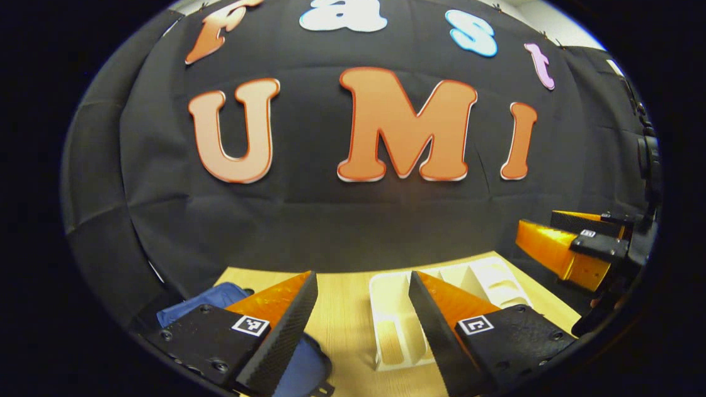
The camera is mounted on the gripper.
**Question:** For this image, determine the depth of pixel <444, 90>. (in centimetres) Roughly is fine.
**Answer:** 41

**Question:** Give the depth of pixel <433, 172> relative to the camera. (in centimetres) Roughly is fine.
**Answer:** 50

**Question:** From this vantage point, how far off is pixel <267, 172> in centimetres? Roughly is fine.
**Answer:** 49

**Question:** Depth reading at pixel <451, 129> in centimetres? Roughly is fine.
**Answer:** 45

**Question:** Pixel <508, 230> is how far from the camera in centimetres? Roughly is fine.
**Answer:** 64

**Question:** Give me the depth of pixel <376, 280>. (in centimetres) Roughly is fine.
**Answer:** 42

